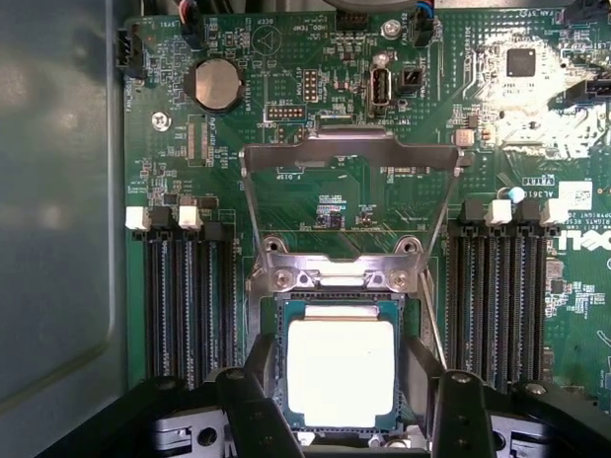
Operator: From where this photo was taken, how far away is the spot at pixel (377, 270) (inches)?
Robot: 6.0
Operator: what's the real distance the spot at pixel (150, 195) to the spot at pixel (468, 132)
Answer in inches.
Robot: 5.2
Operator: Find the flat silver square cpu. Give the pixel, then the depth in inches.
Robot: (340, 374), 6.0 inches
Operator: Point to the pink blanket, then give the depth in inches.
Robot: no pink blanket visible
